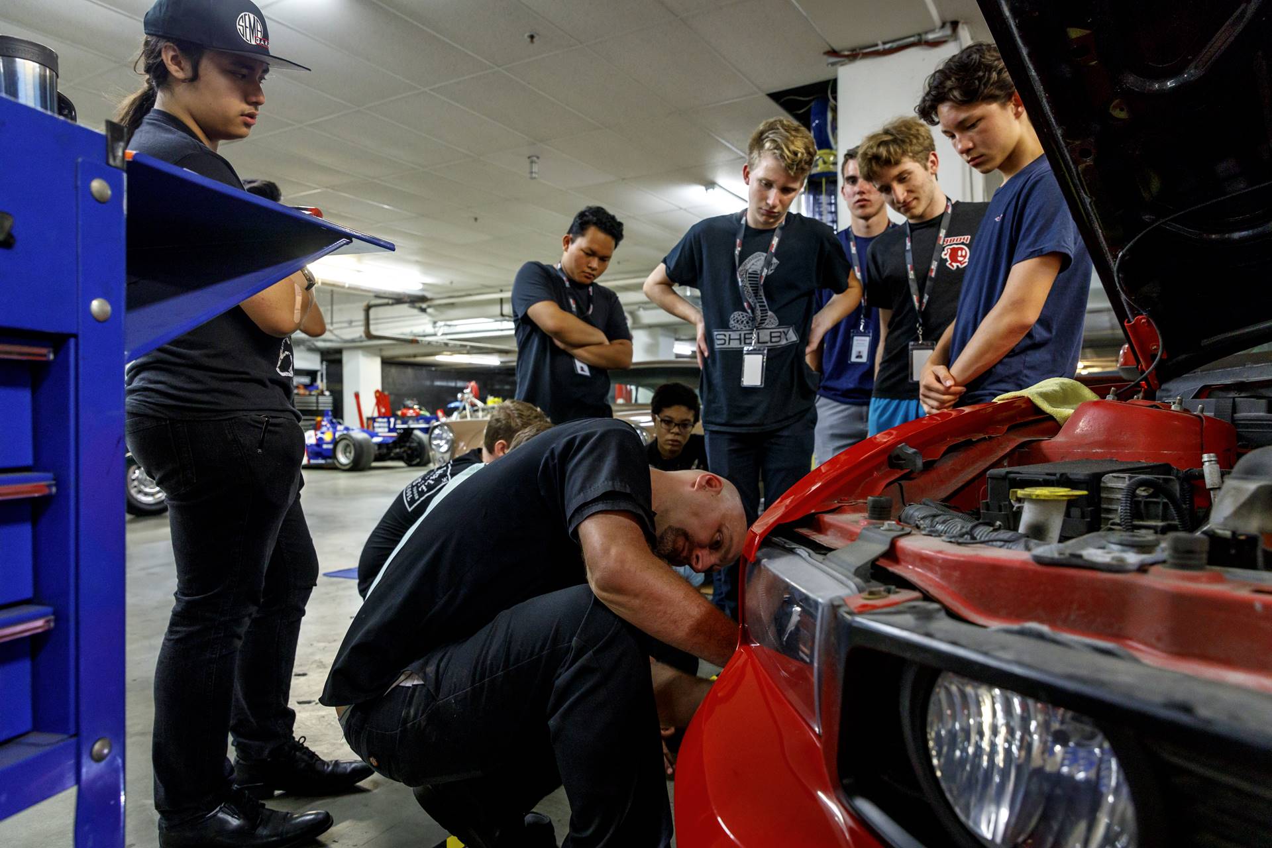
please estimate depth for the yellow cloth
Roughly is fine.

Approximately 180 cm.

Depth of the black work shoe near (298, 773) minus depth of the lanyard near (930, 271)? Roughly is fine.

Approximately -60 cm.

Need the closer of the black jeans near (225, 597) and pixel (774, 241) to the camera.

The black jeans near (225, 597).

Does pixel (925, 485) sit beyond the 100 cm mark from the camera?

Yes.

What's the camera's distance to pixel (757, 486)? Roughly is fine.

Approximately 267 cm.

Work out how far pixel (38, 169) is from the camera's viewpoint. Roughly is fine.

Approximately 106 cm.

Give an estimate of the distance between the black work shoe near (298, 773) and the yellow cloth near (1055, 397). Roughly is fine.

Approximately 185 cm.

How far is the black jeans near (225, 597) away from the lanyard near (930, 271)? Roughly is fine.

Approximately 206 cm.

